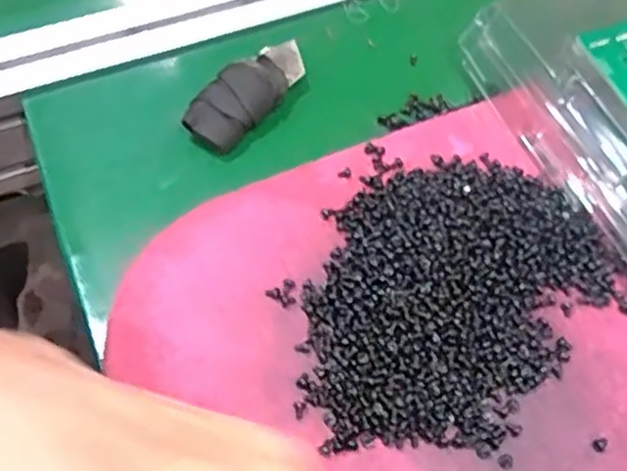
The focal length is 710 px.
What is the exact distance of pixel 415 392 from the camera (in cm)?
29.0

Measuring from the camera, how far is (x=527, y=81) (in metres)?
0.357

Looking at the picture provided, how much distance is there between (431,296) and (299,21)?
183 millimetres

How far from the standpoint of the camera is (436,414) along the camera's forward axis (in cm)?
28.8

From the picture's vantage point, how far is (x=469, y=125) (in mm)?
359

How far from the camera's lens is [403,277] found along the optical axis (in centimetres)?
30.4

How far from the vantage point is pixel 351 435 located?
283 millimetres

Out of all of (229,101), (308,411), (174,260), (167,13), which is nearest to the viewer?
(308,411)

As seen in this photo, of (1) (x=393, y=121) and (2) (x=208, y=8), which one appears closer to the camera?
(1) (x=393, y=121)

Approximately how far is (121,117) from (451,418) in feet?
0.696

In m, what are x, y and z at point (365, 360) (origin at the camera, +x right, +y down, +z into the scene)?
(0.021, 0.051, 0.293)

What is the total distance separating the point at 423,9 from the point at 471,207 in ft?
0.474

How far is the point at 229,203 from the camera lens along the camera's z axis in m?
0.333

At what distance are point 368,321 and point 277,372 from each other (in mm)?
43

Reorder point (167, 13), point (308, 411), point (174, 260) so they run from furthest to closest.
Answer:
point (167, 13) → point (174, 260) → point (308, 411)

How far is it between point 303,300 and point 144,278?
0.232 feet

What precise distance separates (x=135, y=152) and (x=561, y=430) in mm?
231

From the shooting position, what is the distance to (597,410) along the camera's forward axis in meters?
0.294

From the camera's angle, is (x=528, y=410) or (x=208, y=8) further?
(x=208, y=8)

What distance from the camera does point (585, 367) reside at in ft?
0.991

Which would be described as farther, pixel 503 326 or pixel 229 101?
pixel 229 101

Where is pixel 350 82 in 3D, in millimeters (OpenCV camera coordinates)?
(20, -81, 375)

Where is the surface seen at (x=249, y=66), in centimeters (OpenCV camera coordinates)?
(-3.3, -8.7, 36.4)
